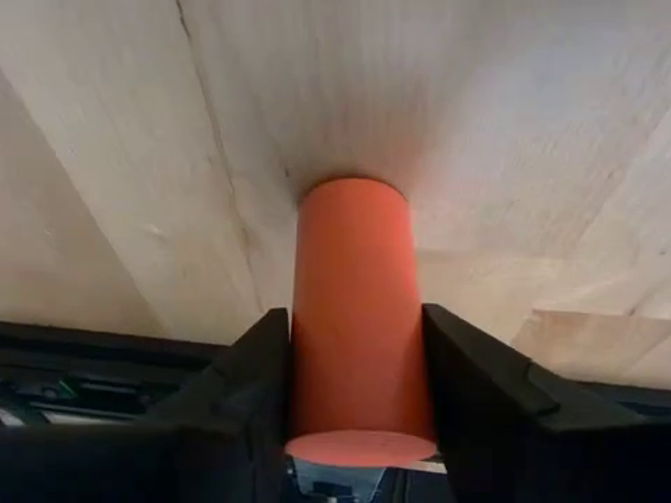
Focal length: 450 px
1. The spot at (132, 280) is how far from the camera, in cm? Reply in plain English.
The spot at (132, 280) lies at roughly 15.6 cm from the camera.
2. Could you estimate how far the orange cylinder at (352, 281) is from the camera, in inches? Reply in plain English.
The range from the camera to the orange cylinder at (352, 281) is 3.6 in.
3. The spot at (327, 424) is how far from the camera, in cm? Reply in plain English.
The spot at (327, 424) sits 7.6 cm from the camera.
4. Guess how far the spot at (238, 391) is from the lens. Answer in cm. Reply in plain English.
The spot at (238, 391) lies at roughly 6.5 cm from the camera.
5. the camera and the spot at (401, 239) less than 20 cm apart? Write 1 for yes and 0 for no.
1
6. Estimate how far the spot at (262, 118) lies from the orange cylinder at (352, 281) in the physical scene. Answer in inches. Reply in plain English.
The Euclidean distance from the orange cylinder at (352, 281) to the spot at (262, 118) measures 1.7 in.
